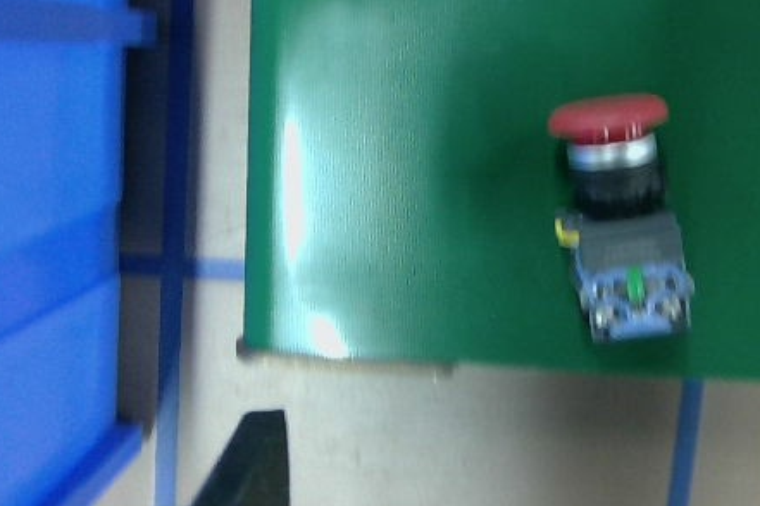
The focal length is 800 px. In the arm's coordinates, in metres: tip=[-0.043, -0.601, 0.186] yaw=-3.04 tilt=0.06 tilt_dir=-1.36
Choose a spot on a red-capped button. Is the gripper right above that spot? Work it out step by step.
Red-capped button: at (607, 119)
Spot straight below the gripper: (516, 277)
Gap right in the image ≈ 0.032 m
Gap up in the image ≈ 0.056 m
Image right, in the arm's axes = (cos(yaw), sin(yaw)) = (cos(-3.04), sin(-3.04)) = (-0.995, -0.101)
Image up, in the arm's axes = (-sin(yaw), cos(yaw)) = (0.101, -0.995)
Move = gap right · image right + gap up · image up = 0.032 · (-0.995, -0.101) + 0.056 · (0.101, -0.995) = (-0.026, -0.059) m
Goal = tip + move = (-0.043, -0.601) + (-0.026, -0.059) = (-0.069, -0.660) m
Distance to move = √((-0.026)² + (-0.059)²) = 0.064 m
Lined up (within 0.02 m)? 0.064 ≥ 0.02, so no
